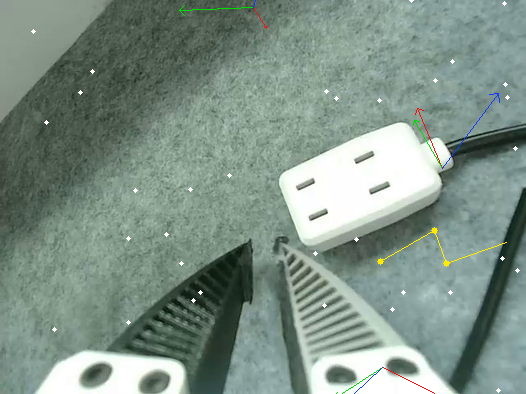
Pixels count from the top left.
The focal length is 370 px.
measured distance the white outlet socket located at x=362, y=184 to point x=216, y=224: 7.2 centimeters
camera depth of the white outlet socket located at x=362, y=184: 12.3 centimeters
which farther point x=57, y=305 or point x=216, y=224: point x=57, y=305
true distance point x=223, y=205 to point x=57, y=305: 11.2 centimeters
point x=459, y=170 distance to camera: 13.0 centimeters
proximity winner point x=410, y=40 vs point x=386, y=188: point x=386, y=188
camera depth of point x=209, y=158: 17.8 centimeters
